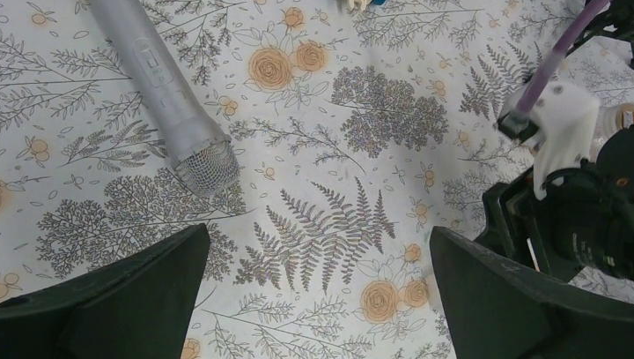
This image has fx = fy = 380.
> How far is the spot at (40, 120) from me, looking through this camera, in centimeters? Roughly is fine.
29 cm
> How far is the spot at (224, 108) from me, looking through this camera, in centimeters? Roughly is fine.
33 cm
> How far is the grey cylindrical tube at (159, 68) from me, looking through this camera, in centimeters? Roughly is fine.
28 cm
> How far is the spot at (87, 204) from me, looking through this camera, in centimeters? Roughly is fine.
29 cm
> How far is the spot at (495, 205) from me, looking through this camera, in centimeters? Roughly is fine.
28 cm
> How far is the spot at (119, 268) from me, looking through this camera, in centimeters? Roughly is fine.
10 cm
